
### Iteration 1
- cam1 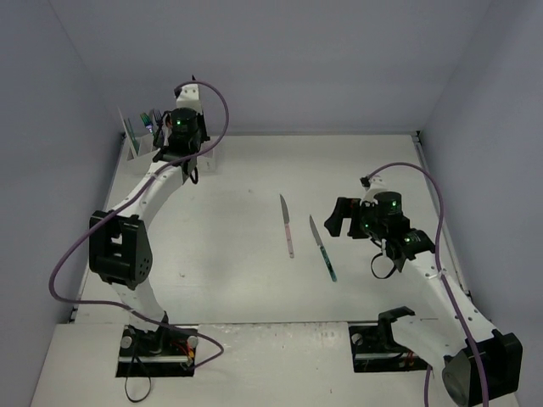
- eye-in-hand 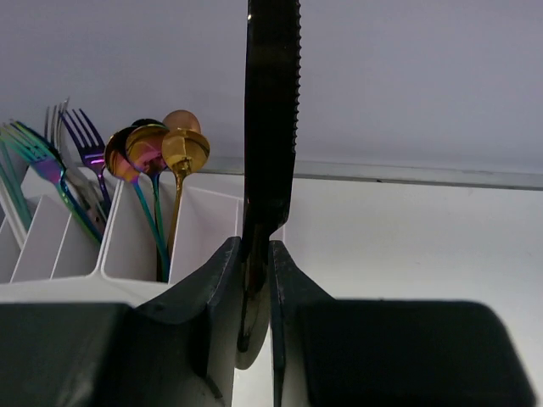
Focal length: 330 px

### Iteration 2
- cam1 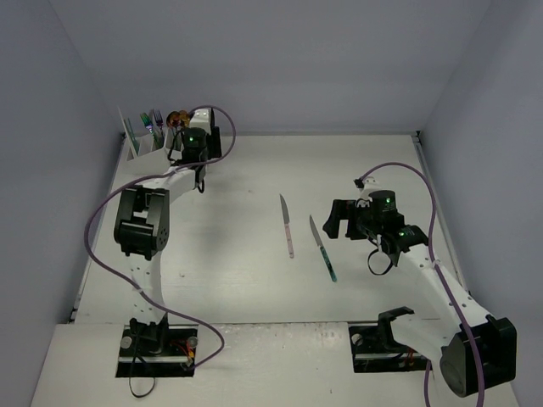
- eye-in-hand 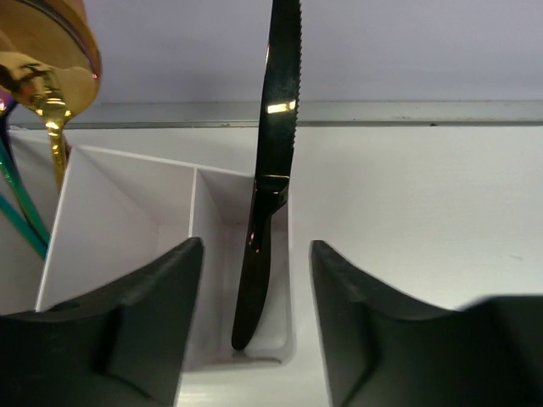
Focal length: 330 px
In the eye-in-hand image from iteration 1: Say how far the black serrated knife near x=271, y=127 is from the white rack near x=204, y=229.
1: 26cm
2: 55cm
1
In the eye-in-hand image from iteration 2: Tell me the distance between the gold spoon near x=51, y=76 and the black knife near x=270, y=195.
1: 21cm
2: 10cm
2
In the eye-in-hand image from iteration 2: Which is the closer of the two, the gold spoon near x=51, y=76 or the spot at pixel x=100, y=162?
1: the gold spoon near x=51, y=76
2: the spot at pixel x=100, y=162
1
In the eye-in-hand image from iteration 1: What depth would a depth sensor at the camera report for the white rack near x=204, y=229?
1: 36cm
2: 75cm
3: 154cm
1
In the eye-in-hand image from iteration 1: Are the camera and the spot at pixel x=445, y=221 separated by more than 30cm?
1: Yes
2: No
1
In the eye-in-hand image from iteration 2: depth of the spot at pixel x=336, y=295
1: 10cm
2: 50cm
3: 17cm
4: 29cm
1
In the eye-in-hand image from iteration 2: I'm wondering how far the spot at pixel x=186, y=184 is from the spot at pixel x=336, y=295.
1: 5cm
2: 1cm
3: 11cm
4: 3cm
3
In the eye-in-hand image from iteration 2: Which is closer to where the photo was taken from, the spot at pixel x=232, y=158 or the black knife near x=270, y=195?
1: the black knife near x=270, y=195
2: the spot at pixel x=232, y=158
1
